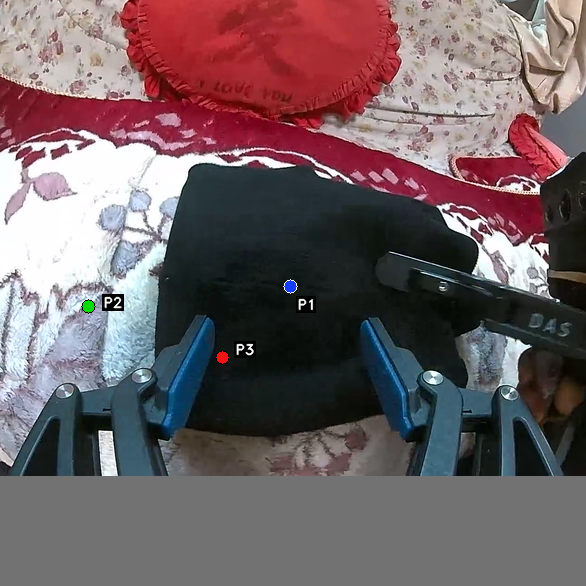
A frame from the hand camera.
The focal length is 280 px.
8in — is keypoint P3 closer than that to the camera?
yes

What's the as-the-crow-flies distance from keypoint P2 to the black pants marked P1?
4.8in

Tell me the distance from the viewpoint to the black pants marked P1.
5.8in

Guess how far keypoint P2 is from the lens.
5.2in

